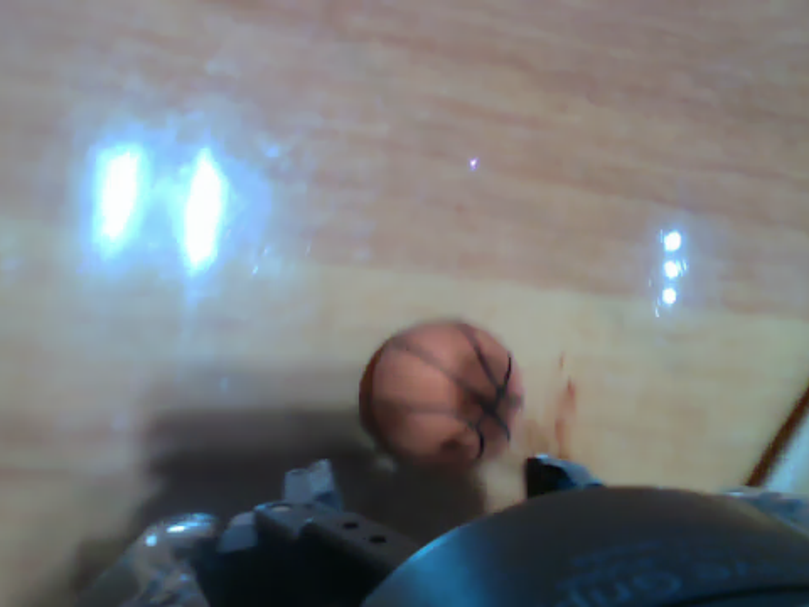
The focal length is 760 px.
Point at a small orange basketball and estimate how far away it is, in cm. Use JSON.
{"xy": [440, 385], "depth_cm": 28.5}
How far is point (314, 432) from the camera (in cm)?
33.4
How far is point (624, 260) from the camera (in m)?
0.356
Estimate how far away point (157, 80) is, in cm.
32.8
